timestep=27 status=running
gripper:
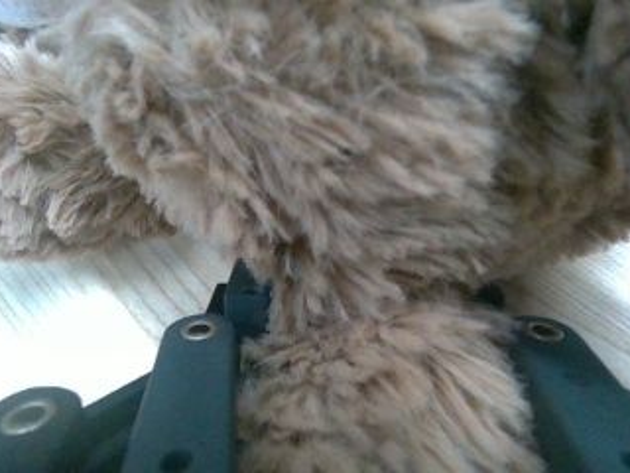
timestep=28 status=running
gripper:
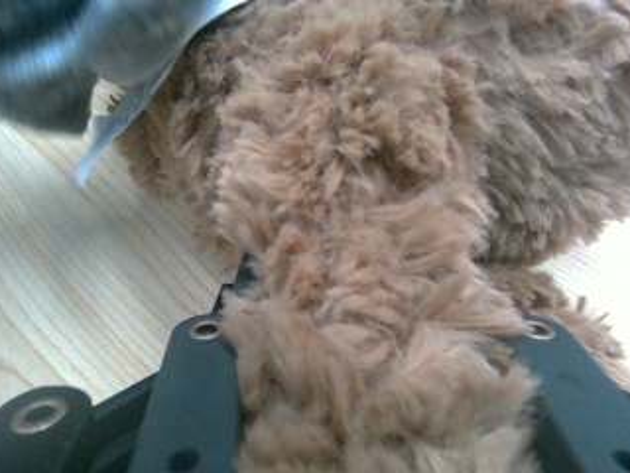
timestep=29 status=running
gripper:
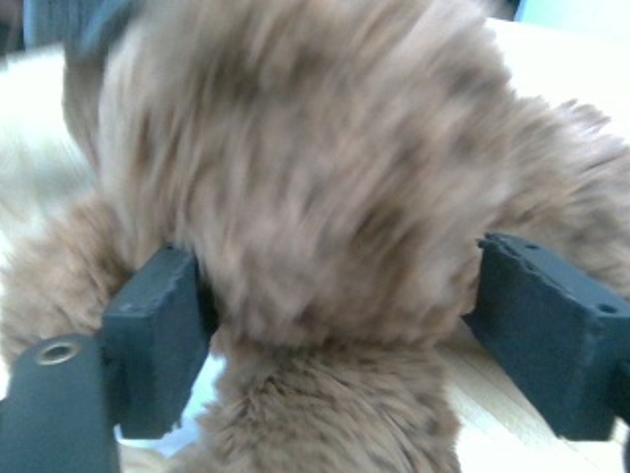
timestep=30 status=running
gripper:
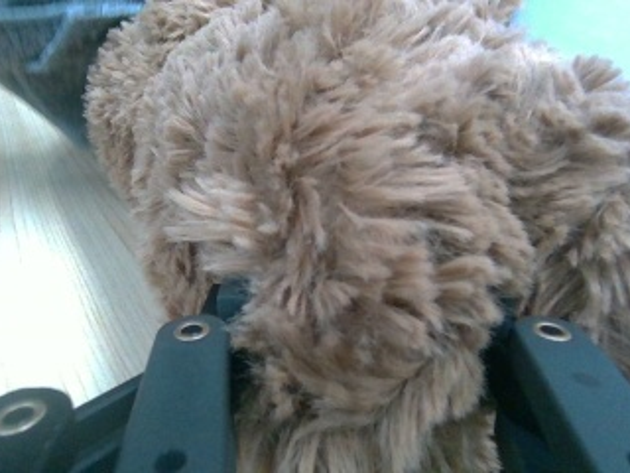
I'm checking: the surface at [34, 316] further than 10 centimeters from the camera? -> yep
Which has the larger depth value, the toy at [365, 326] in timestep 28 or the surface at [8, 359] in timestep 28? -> the surface at [8, 359] in timestep 28
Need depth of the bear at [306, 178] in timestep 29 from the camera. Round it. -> roughly 8 centimeters
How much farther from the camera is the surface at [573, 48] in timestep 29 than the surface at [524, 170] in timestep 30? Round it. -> 34 centimeters
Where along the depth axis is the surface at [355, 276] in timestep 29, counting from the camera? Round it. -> roughly 8 centimeters
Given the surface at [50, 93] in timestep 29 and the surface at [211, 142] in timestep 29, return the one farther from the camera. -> the surface at [50, 93] in timestep 29
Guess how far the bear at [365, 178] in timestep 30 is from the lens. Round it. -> roughly 7 centimeters
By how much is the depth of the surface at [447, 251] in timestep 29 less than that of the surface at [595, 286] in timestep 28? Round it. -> 7 centimeters
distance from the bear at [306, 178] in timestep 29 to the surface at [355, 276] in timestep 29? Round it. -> roughly 2 centimeters
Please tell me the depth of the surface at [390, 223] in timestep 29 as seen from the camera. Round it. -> roughly 8 centimeters
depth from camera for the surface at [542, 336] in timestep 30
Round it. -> roughly 7 centimeters
